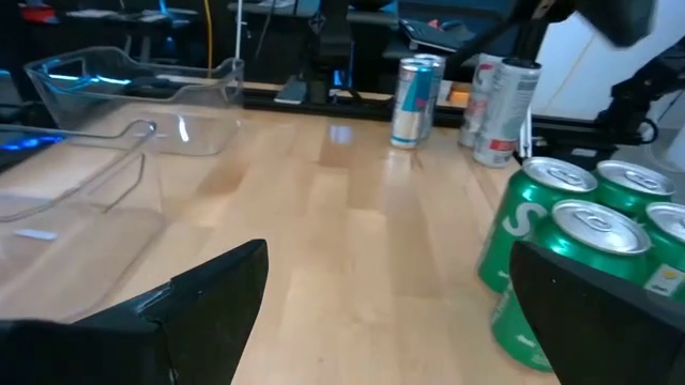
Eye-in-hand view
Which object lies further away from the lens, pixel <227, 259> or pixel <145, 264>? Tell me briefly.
Pixel <145, 264> lies farther out.

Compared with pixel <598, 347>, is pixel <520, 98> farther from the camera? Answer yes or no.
Yes

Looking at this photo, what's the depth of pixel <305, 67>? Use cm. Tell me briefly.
Approximately 67.7 cm.

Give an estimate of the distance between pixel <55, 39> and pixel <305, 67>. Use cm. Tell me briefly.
It comes to 201.2 cm.

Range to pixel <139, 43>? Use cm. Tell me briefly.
Approximately 200.2 cm.

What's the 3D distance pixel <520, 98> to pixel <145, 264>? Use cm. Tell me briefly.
About 52.9 cm, straight-line.

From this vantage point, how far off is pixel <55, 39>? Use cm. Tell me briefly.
186.8 cm, roughly.

